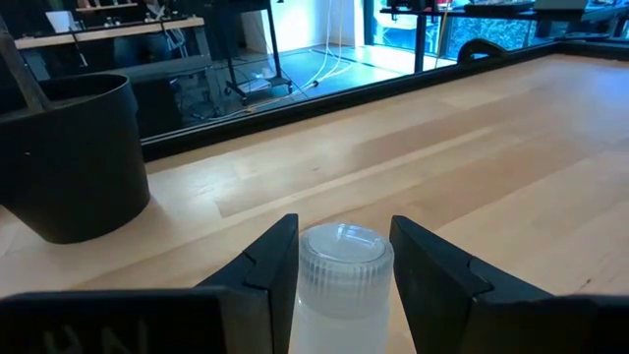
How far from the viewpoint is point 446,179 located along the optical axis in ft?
0.872

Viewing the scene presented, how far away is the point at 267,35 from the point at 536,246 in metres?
4.065

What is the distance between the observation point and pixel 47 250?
23.3cm

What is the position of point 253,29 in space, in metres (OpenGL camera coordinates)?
(-0.774, 1.805, -3.805)

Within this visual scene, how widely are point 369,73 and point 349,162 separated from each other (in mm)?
3461

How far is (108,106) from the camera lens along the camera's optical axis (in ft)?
0.690

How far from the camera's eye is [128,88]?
231 mm

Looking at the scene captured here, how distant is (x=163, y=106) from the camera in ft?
8.504

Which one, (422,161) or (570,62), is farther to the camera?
(570,62)

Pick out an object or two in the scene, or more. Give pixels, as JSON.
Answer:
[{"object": "small clear bottle", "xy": [343, 285]}]

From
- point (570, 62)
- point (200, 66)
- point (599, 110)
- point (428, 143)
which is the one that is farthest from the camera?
point (200, 66)

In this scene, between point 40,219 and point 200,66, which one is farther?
point 200,66

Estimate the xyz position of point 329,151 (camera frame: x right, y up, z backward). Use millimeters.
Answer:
(13, 29, -328)

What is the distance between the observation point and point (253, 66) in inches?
147.07

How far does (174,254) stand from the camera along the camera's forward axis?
218mm

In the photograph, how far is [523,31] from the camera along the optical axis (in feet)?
8.955

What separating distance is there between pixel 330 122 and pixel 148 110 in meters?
2.596

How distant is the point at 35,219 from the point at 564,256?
0.345 metres
